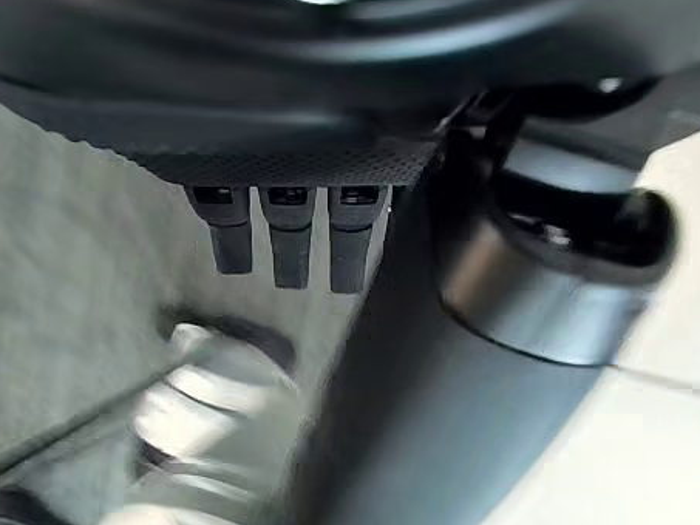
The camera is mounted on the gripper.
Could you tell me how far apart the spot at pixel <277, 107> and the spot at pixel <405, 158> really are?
0.026 m.
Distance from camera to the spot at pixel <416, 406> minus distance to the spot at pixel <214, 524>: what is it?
-0.071 m.
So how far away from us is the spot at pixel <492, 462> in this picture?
0.066 m.
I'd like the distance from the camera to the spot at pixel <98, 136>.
0.066 m.
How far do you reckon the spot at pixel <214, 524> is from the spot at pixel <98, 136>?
0.119 m.
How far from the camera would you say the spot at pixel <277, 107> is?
0.056 m.
